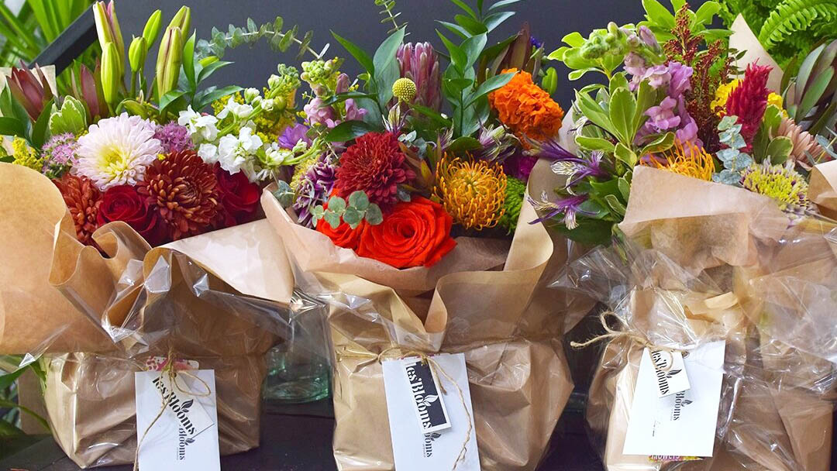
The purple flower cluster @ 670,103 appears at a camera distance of 108.4 centimetres.
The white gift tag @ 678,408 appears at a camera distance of 110.0 centimetres.
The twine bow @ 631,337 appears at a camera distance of 114.6 centimetres.
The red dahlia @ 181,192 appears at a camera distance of 121.5 centimetres.
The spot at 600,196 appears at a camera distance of 114.7 centimetres.
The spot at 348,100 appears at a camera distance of 124.1 centimetres.
